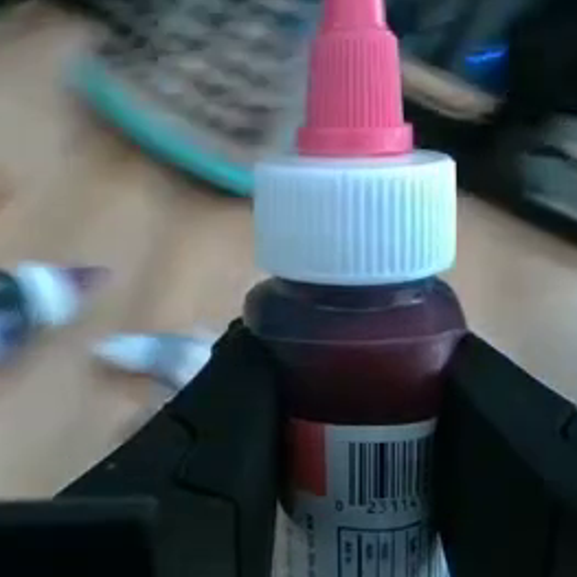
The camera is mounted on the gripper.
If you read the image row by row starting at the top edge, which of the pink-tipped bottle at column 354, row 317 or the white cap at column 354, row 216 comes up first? the white cap
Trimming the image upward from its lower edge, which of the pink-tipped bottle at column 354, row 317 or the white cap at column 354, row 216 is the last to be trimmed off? the white cap
